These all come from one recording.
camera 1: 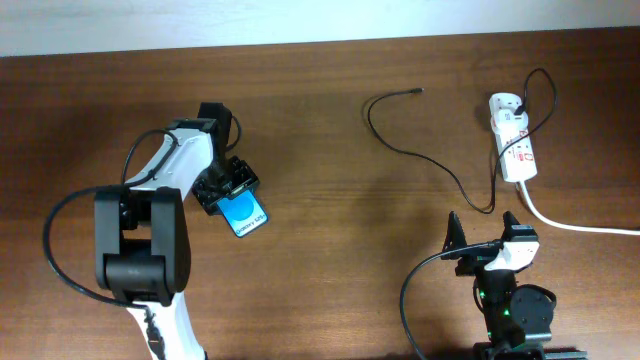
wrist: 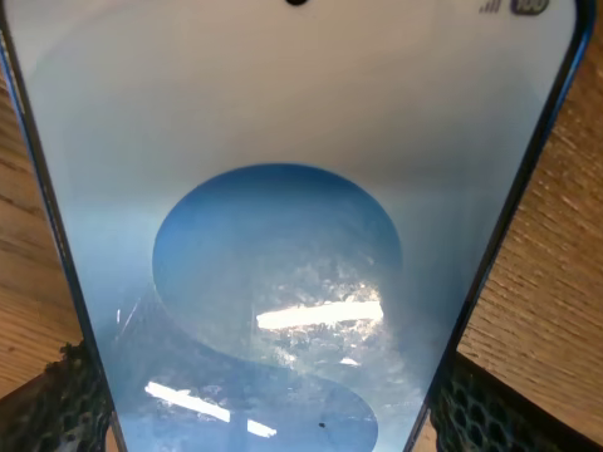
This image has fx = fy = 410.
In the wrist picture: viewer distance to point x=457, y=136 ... 0.062 m
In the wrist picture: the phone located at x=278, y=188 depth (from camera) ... 0.065 m
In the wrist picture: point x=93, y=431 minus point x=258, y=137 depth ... 0.025 m
